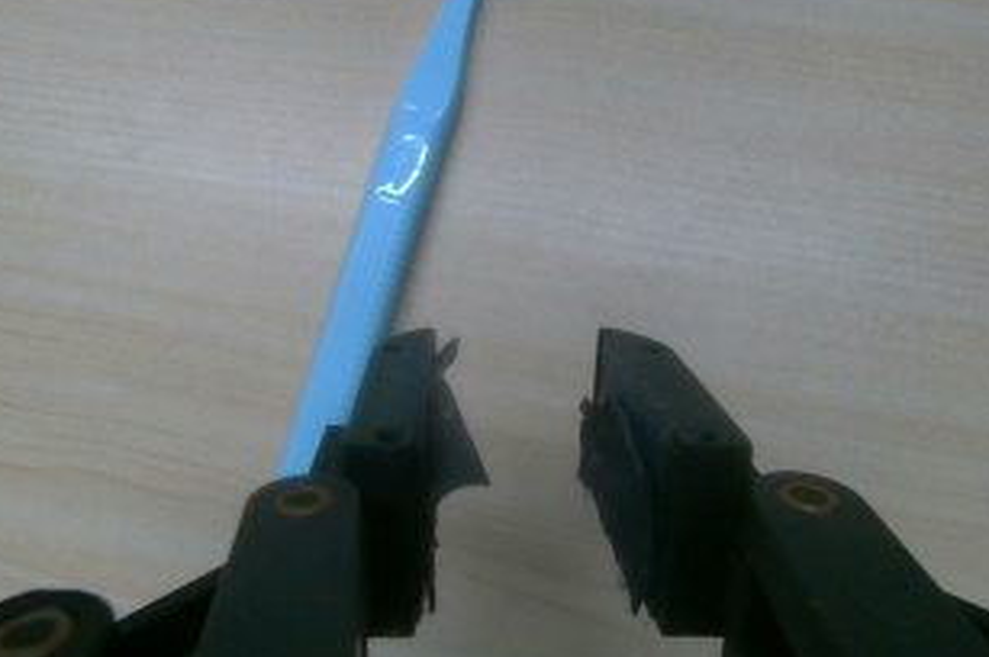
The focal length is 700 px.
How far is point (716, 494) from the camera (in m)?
0.07
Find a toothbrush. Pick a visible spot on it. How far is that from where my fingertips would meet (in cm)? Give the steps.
Where the fingertips would meet: at (508, 378), depth ≈ 11.2 cm
Toothbrush: at (404, 175), depth ≈ 14.5 cm
Forward = object depth − fingertip depth = 14.5 − 11.2 = 3.3 cm
Right of the fingertips ≈ -1.9 cm
Down from the fingertips ≈ -4.0 cm
Total distance = √(forward² + right² + down²) = √(3.3² + (-1.9)² + (-4.0)²) = 5.5 cm
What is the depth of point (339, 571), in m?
0.06
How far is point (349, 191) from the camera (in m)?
0.15
